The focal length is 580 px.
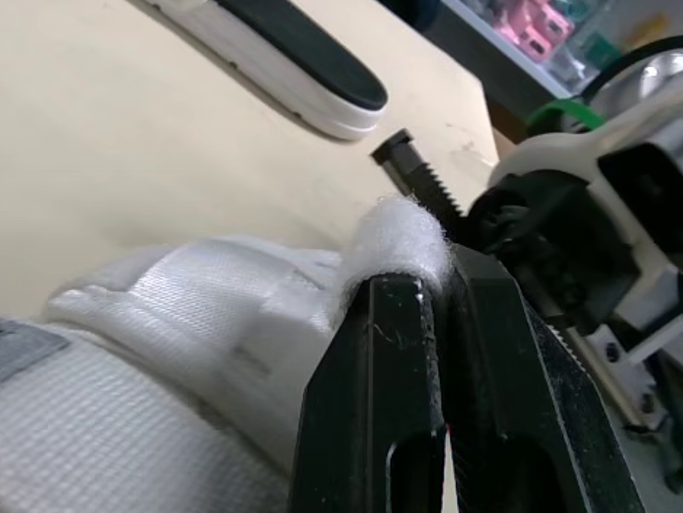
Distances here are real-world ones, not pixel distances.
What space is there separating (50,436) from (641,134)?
127 millimetres

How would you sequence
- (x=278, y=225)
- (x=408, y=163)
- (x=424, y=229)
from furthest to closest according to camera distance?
1. (x=278, y=225)
2. (x=408, y=163)
3. (x=424, y=229)

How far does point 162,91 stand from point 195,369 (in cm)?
21.6

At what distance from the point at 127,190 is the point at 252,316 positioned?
13.0 cm

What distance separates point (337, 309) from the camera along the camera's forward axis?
86mm

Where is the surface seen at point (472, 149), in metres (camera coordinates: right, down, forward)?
(0.117, -0.095, 0.499)

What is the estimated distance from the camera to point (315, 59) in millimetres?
336

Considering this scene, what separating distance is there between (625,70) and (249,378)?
0.581 feet

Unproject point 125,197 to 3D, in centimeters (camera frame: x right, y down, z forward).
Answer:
(-8.0, -2.2, 21.6)

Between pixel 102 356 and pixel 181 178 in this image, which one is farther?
pixel 181 178

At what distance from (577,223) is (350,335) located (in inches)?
4.25

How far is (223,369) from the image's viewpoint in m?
0.101

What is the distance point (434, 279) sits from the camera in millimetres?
80

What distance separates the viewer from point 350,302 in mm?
79

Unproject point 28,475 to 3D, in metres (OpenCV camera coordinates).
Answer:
(-0.037, 0.026, 0.071)

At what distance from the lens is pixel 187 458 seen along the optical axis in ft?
0.281

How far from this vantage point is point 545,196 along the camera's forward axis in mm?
160

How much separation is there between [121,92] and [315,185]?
10.2 centimetres

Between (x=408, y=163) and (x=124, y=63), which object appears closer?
(x=408, y=163)

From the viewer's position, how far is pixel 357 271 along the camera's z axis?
83 mm

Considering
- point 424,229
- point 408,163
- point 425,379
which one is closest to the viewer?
point 425,379

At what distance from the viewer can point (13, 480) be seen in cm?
7.0

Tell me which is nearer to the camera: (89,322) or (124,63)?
(89,322)
